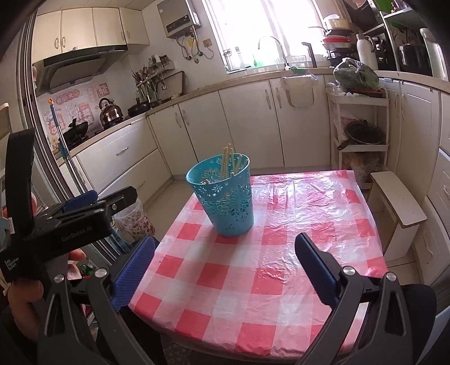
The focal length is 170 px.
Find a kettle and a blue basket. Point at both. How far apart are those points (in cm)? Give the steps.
Kettle: pixel (111, 112), depth: about 125.8 cm
Blue basket: pixel (225, 200), depth: about 33.0 cm
Offset across the image: about 130.2 cm
Depth offset = 125.8 - 33.0 = 92.8 cm
Distance = sqrt(offset across the image^2 + depth offset^2) = sqrt(130.2^2 + 92.8^2) = 159.9 cm
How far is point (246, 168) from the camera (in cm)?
32.3
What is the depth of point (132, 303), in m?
0.272
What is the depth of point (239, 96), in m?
1.089
